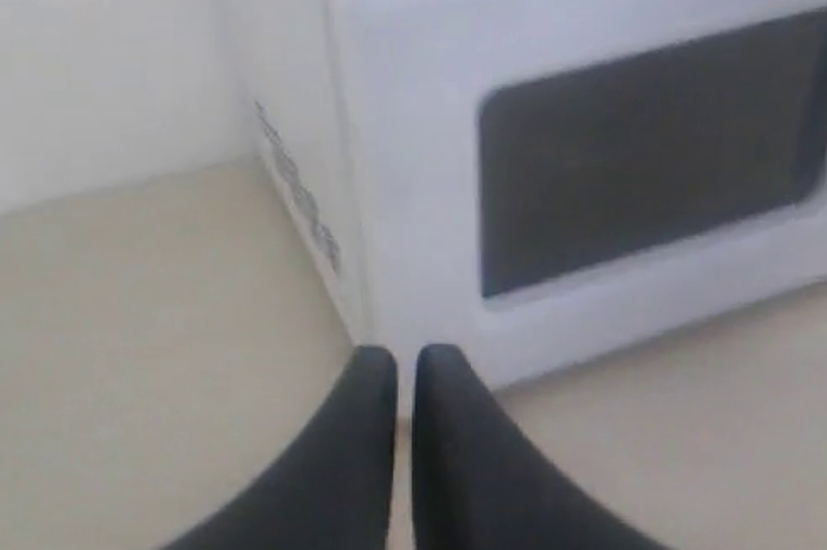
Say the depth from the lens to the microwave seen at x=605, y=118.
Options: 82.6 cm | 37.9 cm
37.9 cm
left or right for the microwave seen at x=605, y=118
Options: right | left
right
